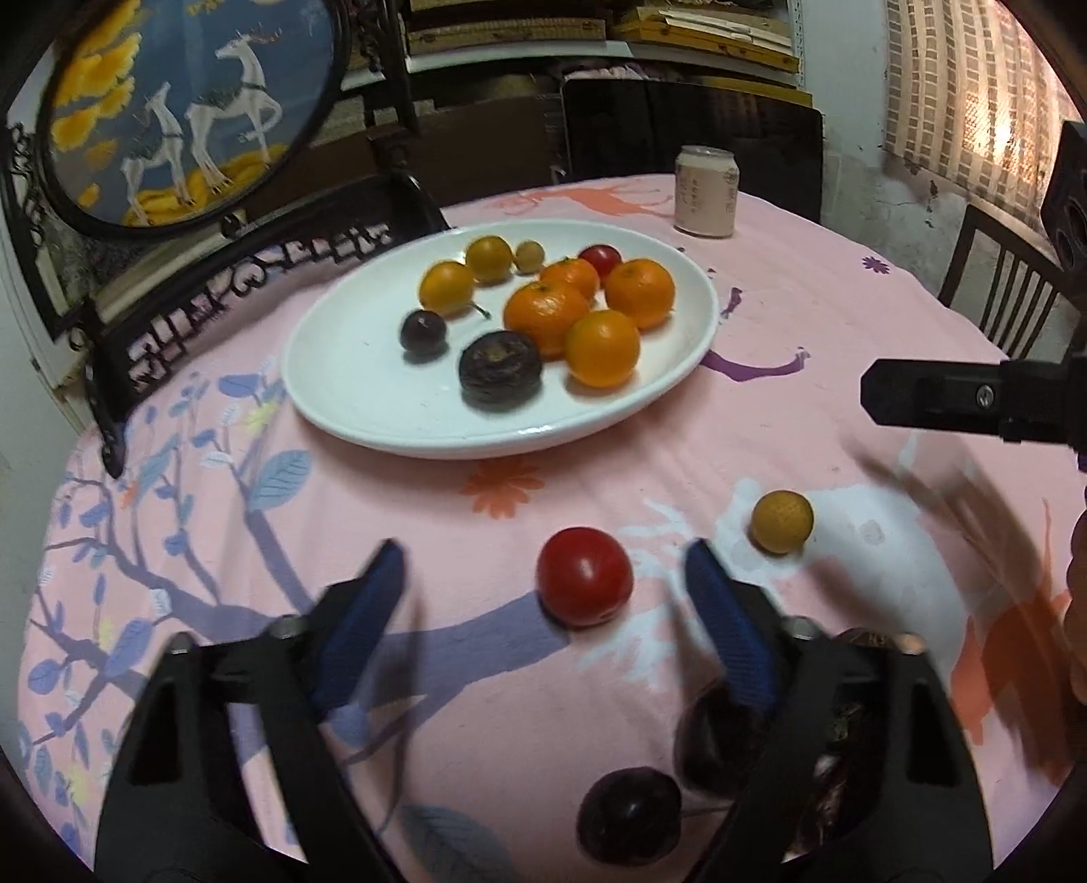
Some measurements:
which is deeper the white oval plate at (381,414) or the small tan fruit at (782,519)
Answer in a sentence. Answer: Between the white oval plate at (381,414) and the small tan fruit at (782,519), the more distant from the lens is the white oval plate.
teleop here, will the red tomato at (585,576) fit between the pads at 40 mm open? Answer: yes
Compare the depth of the drink can at (707,190) and the red tomato at (585,576). Which is farther? Answer in a sentence. Answer: Out of the drink can at (707,190) and the red tomato at (585,576), the one further from the camera is the drink can.
